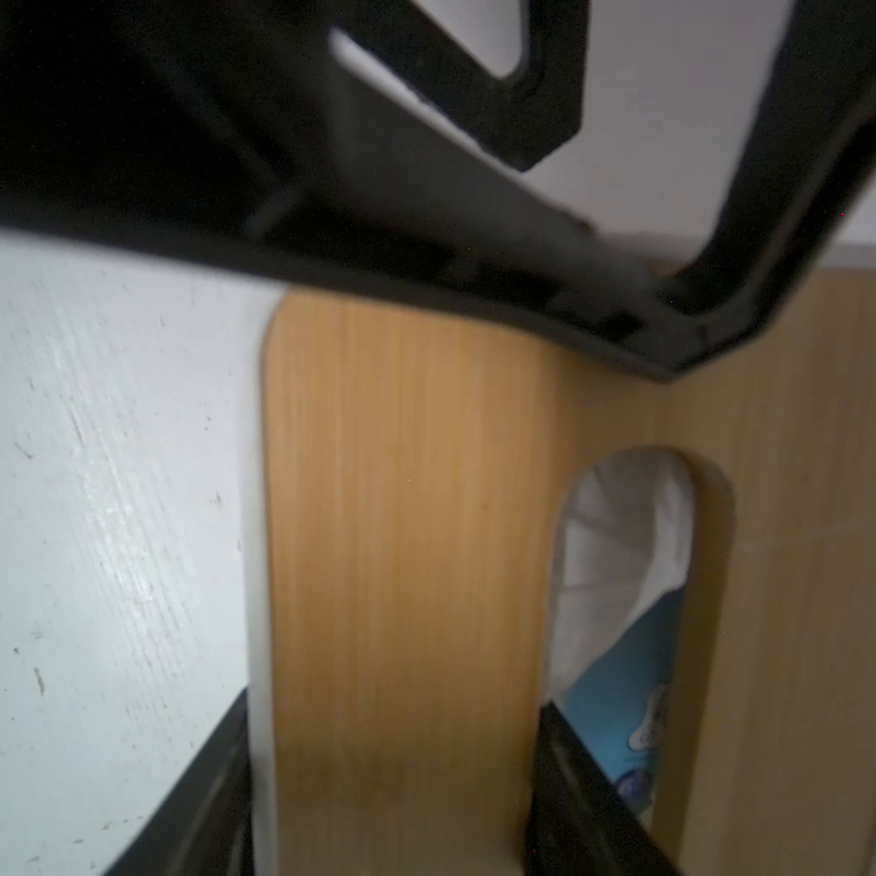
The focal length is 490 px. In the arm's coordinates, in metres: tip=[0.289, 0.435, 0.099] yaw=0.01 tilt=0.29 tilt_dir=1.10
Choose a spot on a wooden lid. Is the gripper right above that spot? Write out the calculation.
Wooden lid: pixel (401, 532)
Spot straight below the gripper: (387, 715)
Offset right in the image ≈ 0.000 m
Offset up in the image ≈ 0.041 m
Image right, in the arm's axes = (cos(yaw), sin(yaw)) = (cos(0.01), sin(0.01)) = (1.000, 0.010)
Image up, in the arm's axes = (-sin(yaw), cos(yaw)) = (-0.010, 1.000)
Move = offset right × image right + offset up × image up = 0.000 × (1.000, 0.010) + 0.041 × (-0.010, 1.000) = (0.000, 0.041) m
Goal = tip + move = (0.289, 0.435) + (0.000, 0.041) = (0.289, 0.476) m
Distance to move = √(0.000² + 0.041²) = 0.041 m
Lined up (within 0.02 m)? 0.041 ≥ 0.02, so no
